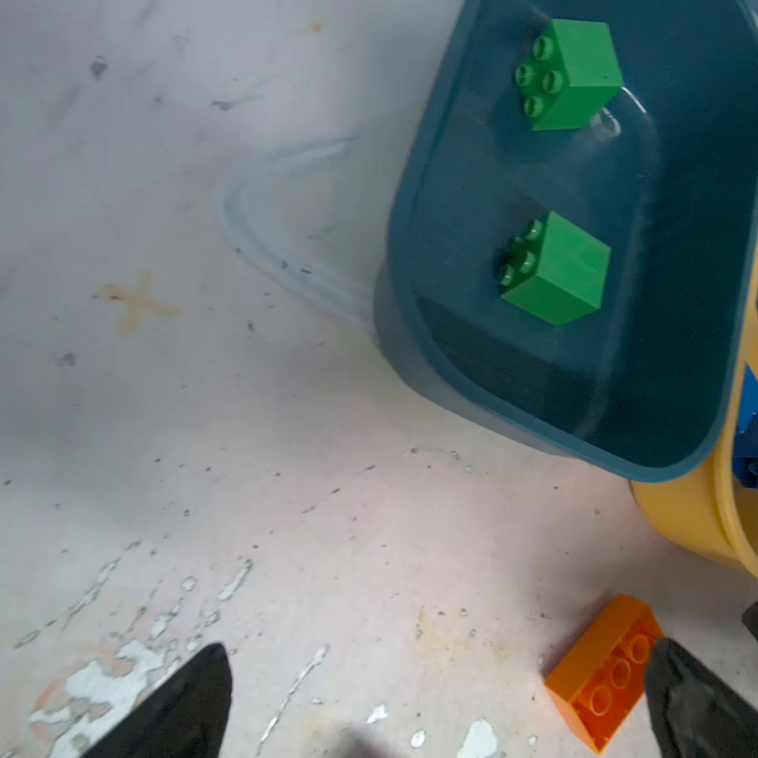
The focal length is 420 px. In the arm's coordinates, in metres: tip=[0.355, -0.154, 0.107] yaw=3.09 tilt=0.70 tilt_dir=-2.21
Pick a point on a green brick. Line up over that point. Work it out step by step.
Green brick: at (568, 77)
Spot straight below the gripper: (336, 560)
Offset right in the picture ≈ 0.099 m
Offset up in the picture ≈ 0.214 m
Picture right, in the arm's axes = (cos(yaw), sin(yaw)) = (cos(3.09), sin(3.09)) = (-0.999, 0.052)
Picture up, in the arm's axes = (-sin(yaw), cos(yaw)) = (-0.052, -0.999)
Move = offset right × picture right + offset up × picture up = 0.099 × (-0.999, 0.052) + 0.214 × (-0.052, -0.999) = (-0.110, -0.209) m
Target = tip + move = (0.355, -0.154) + (-0.110, -0.209) = (0.245, -0.363) m
Length of the move = √((-0.110)² + (-0.209)²) = 0.236 m
Lined up before moving (within 0.02 m)? 0.236 ≥ 0.02, so no
